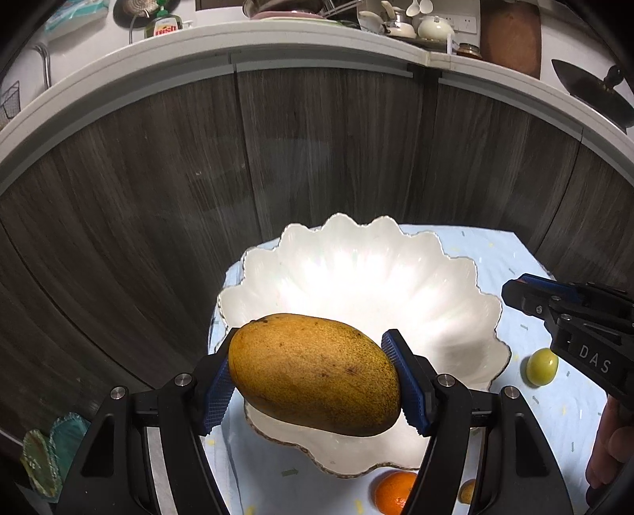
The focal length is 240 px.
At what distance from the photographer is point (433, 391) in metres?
0.067

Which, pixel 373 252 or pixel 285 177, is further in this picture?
pixel 285 177

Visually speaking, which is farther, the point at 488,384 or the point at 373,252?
the point at 373,252

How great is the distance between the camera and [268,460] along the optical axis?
0.166 meters

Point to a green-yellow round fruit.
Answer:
(542, 366)

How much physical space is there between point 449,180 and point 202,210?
53.9cm

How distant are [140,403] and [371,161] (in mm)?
531

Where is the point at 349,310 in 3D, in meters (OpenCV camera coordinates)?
(0.042, 0.048, 0.280)

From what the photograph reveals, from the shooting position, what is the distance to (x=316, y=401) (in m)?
0.077

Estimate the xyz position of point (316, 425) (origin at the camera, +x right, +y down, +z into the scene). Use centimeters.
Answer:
(0.1, 6.0, 8.0)

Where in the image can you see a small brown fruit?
(468, 491)

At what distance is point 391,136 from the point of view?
18.18 inches

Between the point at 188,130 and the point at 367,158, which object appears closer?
the point at 188,130

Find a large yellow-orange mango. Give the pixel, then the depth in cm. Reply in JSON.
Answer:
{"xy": [314, 372], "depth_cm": 8.0}

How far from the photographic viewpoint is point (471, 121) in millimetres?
370

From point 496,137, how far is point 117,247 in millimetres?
707

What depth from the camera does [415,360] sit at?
85 millimetres

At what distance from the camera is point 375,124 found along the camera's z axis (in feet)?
1.370

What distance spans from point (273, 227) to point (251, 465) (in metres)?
0.370

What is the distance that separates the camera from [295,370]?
0.263 ft

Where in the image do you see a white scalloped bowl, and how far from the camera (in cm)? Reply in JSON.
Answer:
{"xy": [356, 277], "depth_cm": 30.6}
